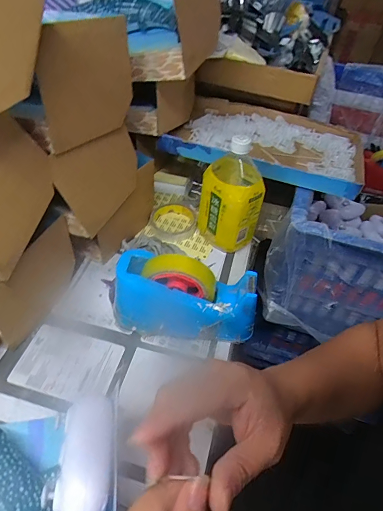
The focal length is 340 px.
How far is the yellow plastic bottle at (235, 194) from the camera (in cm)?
57.6
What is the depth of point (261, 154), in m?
0.639
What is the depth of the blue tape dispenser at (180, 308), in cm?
47.0
